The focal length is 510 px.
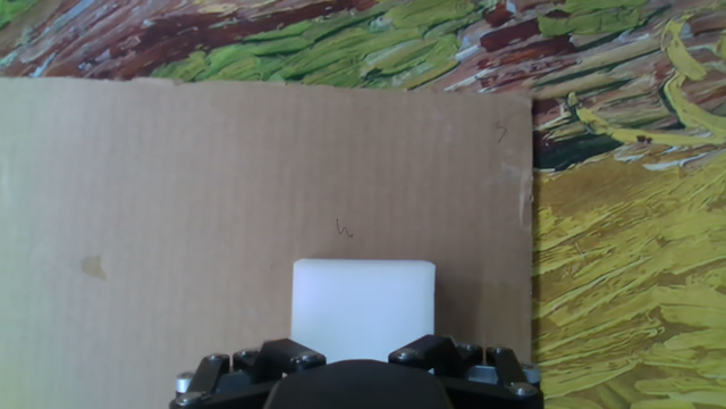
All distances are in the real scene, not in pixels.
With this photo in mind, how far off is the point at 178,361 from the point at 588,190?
0.801 ft

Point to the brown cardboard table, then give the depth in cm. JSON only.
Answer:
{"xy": [170, 205], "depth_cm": 28.4}

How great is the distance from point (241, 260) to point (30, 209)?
0.12m

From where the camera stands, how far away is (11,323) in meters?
0.28

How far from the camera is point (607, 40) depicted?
0.29 m

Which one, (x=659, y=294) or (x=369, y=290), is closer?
(x=369, y=290)

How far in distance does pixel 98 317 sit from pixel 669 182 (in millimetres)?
324

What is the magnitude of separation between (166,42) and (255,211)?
11.1 centimetres

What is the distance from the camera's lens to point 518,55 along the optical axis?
29.4 cm

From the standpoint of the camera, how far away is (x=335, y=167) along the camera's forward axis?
28.6 centimetres

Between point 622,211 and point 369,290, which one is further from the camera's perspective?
point 622,211

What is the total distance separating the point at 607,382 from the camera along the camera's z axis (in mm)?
282

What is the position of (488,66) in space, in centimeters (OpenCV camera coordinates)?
(7.0, -7.6, 29.4)

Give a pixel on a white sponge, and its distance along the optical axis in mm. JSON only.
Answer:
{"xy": [363, 307], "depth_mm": 246}

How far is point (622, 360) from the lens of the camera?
11.14 inches

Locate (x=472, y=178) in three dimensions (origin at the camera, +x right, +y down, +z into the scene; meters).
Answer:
(0.059, -0.012, 0.285)

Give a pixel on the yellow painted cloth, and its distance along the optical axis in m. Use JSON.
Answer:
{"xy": [635, 261], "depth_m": 0.287}

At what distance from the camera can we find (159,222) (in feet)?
0.93

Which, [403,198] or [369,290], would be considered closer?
[369,290]

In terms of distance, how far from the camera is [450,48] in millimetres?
295
